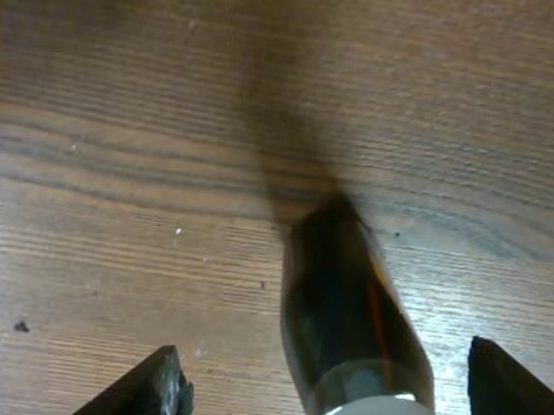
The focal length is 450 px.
Prompt: Which one is less deep in the scene, the point at (x=353, y=411) or the point at (x=479, y=196)?
Response: the point at (x=353, y=411)

Prompt: Report the point-to-point distance between the point at (x=479, y=196) and the point at (x=133, y=34).
Response: 138 mm

Prompt: The point at (x=133, y=34) and the point at (x=498, y=359): which of them is farther from the lens?
Response: the point at (x=133, y=34)

Prompt: Distance of the point at (x=233, y=199) from camera < 400 mm? True or false?
Response: true

Prompt: What is the depth value of the point at (x=344, y=91)?
Response: 156 mm

Prompt: How far do you reckon the point at (x=344, y=91) is from the point at (x=498, y=112)?
Response: 57 mm

Prompt: Depth reading at the point at (x=498, y=112)?
Response: 156 mm

Prompt: Can you measure the point at (x=353, y=411) to the point at (x=233, y=199)?
Response: 101 mm

